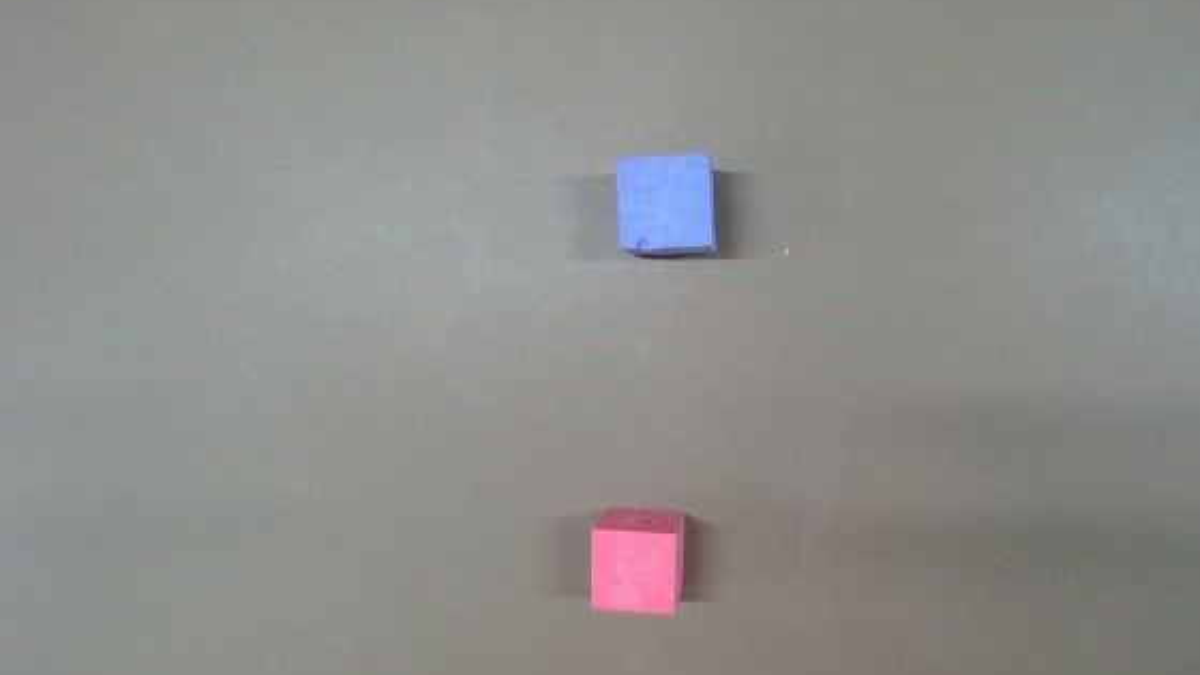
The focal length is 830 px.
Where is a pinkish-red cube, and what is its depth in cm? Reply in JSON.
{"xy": [641, 564], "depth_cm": 57.8}
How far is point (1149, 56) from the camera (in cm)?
55.6
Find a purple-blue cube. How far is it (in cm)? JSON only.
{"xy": [667, 206], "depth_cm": 54.0}
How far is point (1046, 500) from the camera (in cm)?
60.9
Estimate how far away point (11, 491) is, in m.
0.668
